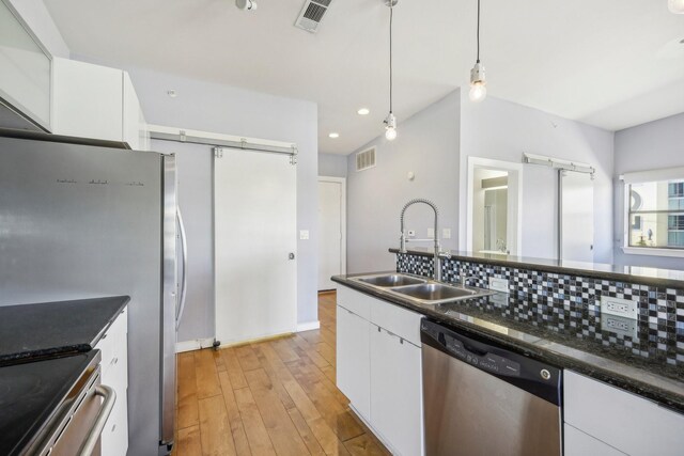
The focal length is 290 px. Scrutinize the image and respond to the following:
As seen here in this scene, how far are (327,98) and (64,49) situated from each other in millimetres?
2343

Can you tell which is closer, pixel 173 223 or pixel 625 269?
pixel 625 269

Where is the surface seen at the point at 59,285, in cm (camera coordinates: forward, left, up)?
(136, 133, -27)

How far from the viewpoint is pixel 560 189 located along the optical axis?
157 inches

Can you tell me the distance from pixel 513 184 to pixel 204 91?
3.79 meters

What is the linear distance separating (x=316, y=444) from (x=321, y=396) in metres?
0.48

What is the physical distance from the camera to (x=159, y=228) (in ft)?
5.00

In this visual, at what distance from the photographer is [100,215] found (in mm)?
1426

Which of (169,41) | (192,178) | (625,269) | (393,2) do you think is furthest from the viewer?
(192,178)

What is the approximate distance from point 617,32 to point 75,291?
4181 mm

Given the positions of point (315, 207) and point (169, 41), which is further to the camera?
point (315, 207)

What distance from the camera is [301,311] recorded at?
3.52 metres

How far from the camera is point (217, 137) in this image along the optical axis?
302 centimetres

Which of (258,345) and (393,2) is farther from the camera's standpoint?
(258,345)

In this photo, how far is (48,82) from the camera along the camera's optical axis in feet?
5.37

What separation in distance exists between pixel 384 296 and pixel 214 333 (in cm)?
227

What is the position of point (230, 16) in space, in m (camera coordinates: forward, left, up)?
(2.10, 0.81, 1.54)

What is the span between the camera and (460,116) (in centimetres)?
316

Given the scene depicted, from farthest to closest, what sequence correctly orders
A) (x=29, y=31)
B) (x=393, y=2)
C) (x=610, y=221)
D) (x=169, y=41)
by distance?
(x=610, y=221) > (x=169, y=41) > (x=393, y=2) > (x=29, y=31)

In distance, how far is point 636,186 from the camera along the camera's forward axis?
14.9 feet

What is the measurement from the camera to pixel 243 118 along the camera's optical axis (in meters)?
3.18

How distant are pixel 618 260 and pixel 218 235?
6127 millimetres

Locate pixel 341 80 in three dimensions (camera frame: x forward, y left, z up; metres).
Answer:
(3.01, 0.01, 1.53)
